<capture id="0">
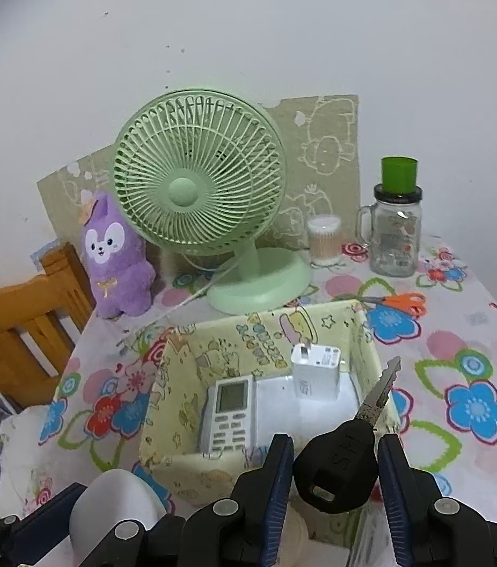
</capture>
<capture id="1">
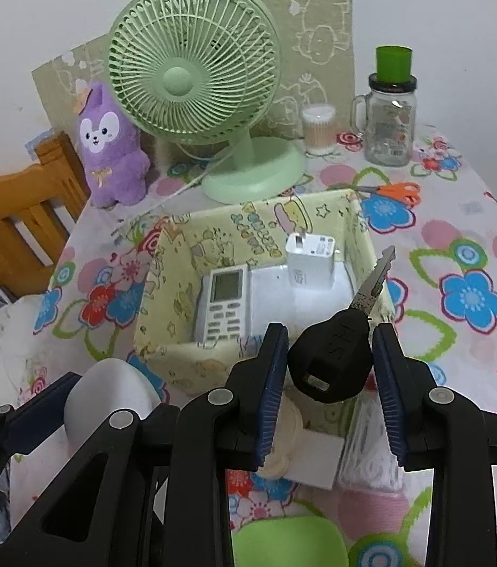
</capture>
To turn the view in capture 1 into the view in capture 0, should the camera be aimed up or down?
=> up
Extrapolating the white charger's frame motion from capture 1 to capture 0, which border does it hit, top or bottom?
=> bottom
